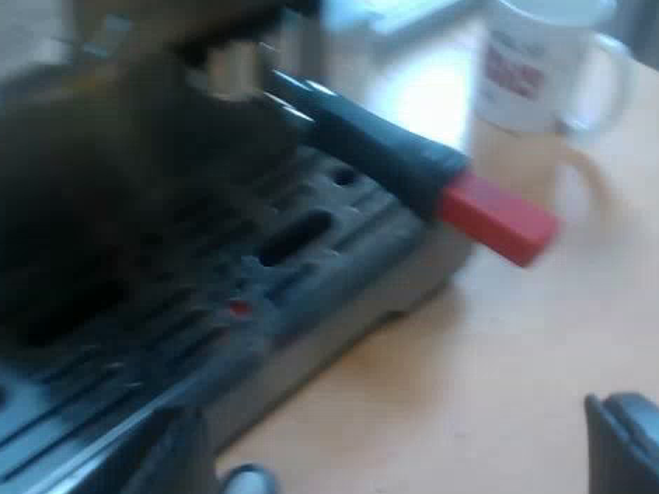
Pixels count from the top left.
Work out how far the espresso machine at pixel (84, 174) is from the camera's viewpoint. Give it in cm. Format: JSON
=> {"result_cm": 43.3}
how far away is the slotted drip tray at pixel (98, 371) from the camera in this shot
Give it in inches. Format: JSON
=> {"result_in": 15.2}
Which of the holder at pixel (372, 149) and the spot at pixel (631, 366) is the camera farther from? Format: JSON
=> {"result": "spot at pixel (631, 366)"}
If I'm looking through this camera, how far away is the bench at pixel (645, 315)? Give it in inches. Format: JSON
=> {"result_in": 19.7}
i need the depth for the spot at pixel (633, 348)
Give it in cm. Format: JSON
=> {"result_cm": 48.1}
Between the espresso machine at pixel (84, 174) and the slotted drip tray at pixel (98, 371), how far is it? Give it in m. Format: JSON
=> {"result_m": 0.104}
